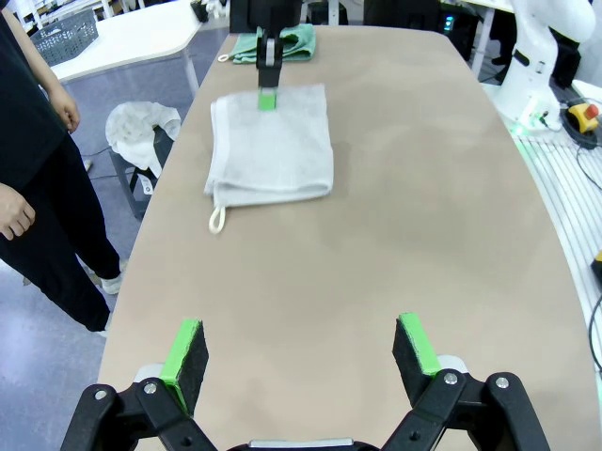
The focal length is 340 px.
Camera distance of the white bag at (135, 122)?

126.3 cm

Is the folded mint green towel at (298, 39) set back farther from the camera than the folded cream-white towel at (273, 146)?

Yes

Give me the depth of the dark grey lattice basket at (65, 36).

86.4 cm

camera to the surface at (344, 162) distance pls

48.9 cm

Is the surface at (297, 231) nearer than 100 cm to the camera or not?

Yes

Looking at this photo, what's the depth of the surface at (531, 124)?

71.5 cm

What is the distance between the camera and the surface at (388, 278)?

37.9 cm

